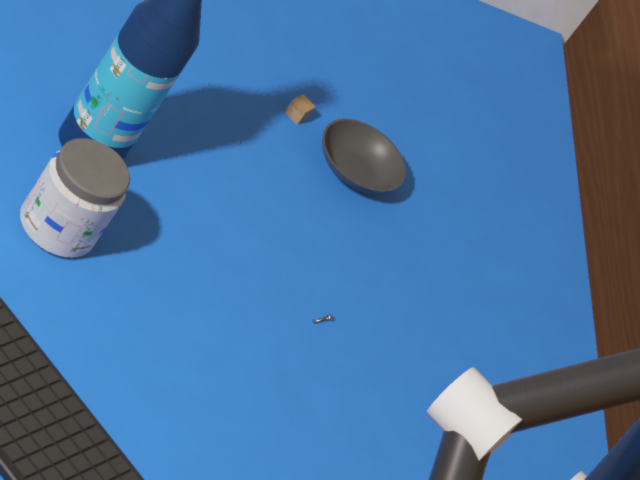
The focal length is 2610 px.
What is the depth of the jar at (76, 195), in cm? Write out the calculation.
Physical size ≈ 12.2 cm
Edges: (42, 247), (109, 147)
Apparent size = √((109 − 42)² + (247 − 147)²) = 120 px
Distance from the camera = focal length × physical size ÷ apparent size = 2610 × 12.2 ÷ 120 = 265.3 cm
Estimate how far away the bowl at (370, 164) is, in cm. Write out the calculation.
Physical size ≈ 10.5 cm
Edges: (329, 123), (394, 188)
Apparent size = √((394 − 329)² + (188 − 123)²) = 92 px
Distance from the camera = focal length × physical size ÷ apparent size = 2610 × 10.5 ÷ 92 = 297.9 cm
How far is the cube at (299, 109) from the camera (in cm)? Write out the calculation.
Physical size ≈ 2.9 cm
Edges: (291, 118), (308, 100)
Apparent size = √((308 − 291)² + (118 − 100)²) = 25 px
Distance from the camera = focal length × physical size ÷ apparent size = 2610 × 2.9 ÷ 25 = 302.8 cm
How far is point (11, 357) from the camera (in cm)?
251.2
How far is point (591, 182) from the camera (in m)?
4.513
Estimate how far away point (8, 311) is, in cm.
255.3
